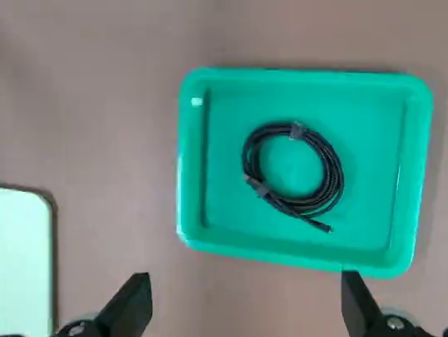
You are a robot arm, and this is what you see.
Could you tell me whether the deep green plastic tray near column 375, row 233 would fit into a gap 670 mm wide?
Yes
What depth would a depth sensor at the camera report for the deep green plastic tray near column 375, row 233? A rough figure will do.
447 mm
